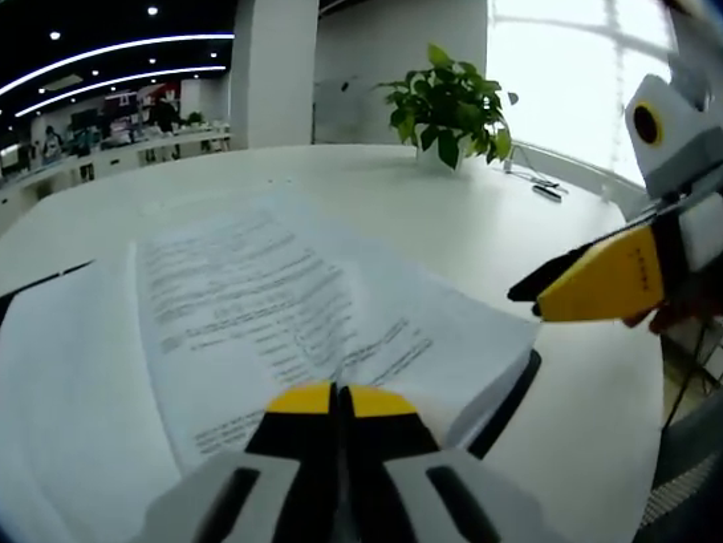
How far are the printed page at pixel <273, 299> and the spot at <459, 129> from each other?
65.6 centimetres.
How far are the spot at <433, 248> and the spot at <269, 385> from each other?
21.6 centimetres.
How far are the spot at <442, 41> and the spot at <388, 405> from each other?
297.4 centimetres.
How far are the spot at <214, 291> and the spot at <364, 69> from each other?
337.0 centimetres.
What's the camera depth reading for the printed page at pixel <273, 299>?
17.5 centimetres.
